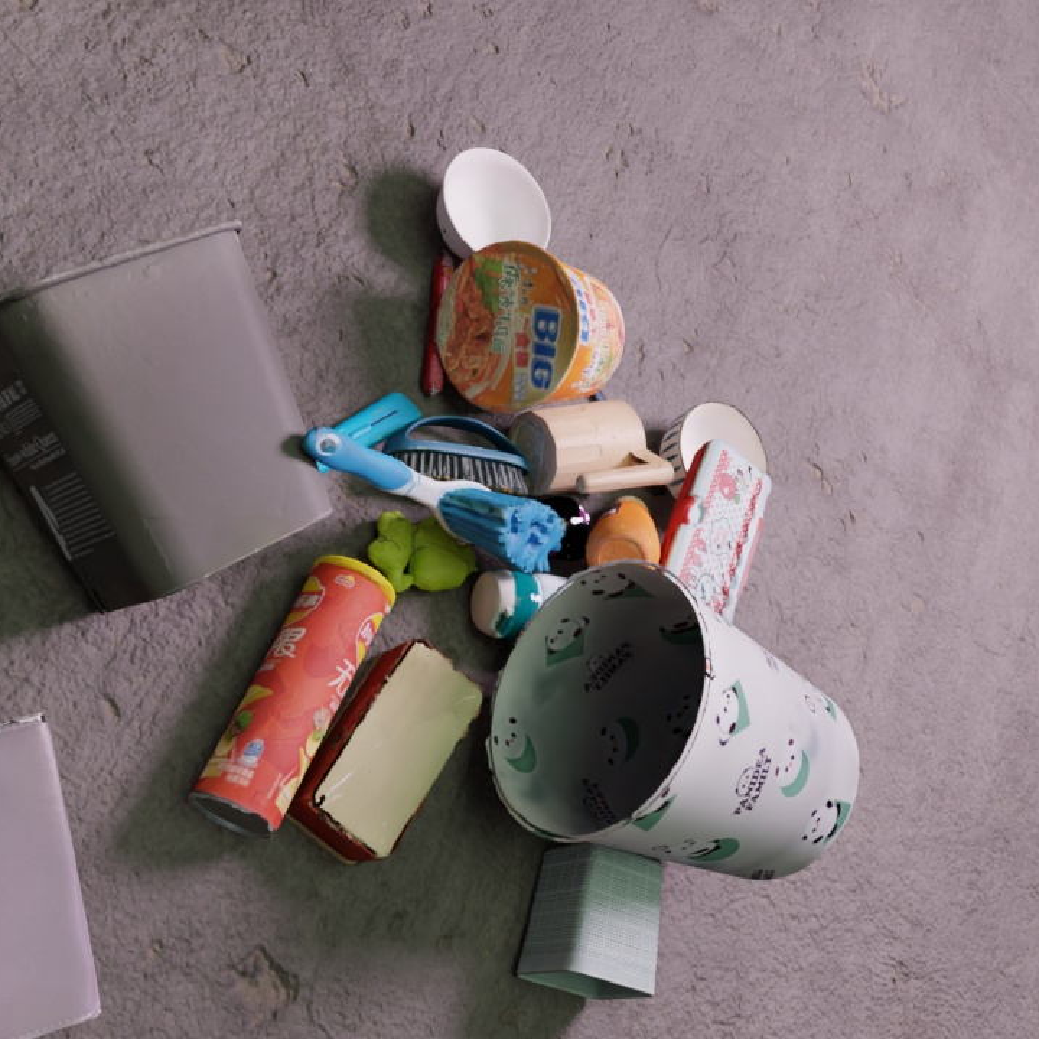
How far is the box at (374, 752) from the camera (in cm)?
104.5
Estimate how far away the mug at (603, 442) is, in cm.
121.7
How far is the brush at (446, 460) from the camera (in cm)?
116.5
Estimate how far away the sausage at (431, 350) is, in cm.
121.4
